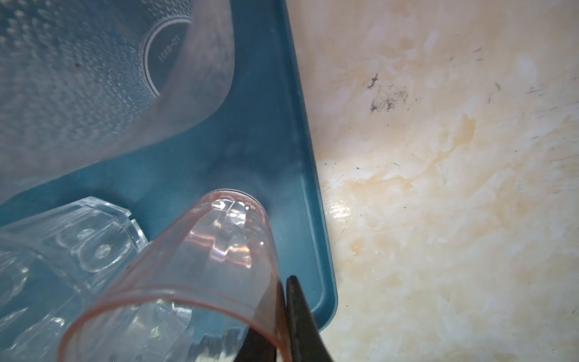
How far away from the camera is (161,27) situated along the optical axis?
0.407 ft

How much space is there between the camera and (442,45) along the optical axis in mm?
136

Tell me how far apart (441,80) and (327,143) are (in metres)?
0.088

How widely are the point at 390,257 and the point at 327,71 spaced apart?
0.150m

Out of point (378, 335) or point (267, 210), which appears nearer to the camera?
point (267, 210)

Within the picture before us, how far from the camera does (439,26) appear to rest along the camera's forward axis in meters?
0.133

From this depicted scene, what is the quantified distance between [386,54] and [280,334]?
0.158 m

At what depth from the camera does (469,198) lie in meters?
0.165

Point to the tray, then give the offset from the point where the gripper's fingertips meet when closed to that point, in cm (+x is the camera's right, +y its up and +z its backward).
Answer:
(282, 157), offset (-0.1, 6.3, -5.1)

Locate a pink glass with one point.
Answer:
[219,266]

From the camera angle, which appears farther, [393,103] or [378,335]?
[378,335]

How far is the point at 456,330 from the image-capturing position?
198mm

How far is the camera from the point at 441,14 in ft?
0.431

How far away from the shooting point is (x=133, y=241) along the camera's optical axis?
0.504 ft

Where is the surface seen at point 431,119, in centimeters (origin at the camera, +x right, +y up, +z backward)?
(10.9, 3.8, -14.8)

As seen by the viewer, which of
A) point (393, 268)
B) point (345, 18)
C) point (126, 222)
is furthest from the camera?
point (393, 268)

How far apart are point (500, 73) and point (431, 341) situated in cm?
22.7

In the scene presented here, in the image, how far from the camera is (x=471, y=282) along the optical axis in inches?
7.29

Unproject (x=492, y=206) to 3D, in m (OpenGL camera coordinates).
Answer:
(0.174, -0.024, -0.167)
